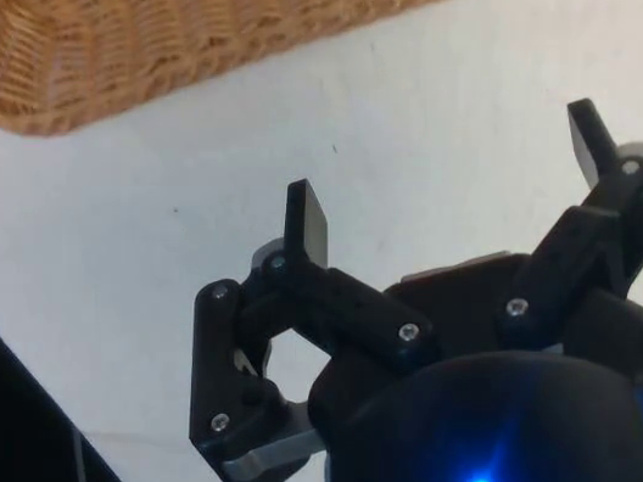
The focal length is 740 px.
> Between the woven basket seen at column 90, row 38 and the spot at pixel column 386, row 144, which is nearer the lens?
Closer: the woven basket seen at column 90, row 38
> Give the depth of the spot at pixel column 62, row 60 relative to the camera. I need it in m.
Roughly 0.380 m.
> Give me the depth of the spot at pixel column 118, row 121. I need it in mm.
Roughly 438 mm.
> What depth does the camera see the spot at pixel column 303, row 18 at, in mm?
The camera is 329 mm from the spot at pixel column 303, row 18.
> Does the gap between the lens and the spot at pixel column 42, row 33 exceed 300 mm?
Yep.
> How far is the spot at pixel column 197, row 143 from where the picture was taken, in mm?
Roughly 447 mm.
